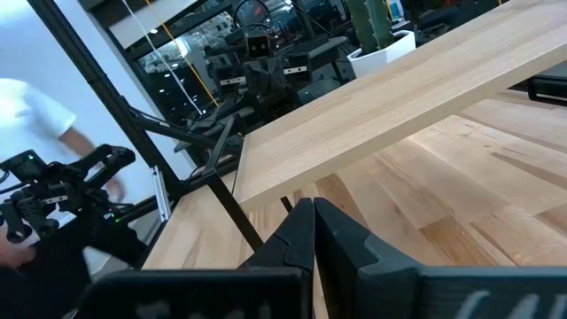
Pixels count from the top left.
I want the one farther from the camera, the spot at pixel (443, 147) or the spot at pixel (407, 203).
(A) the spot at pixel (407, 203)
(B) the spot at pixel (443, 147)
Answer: B
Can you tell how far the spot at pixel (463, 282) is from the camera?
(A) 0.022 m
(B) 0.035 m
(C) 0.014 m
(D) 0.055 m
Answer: B
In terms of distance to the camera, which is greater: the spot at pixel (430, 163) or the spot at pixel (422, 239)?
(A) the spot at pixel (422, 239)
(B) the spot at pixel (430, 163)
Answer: B
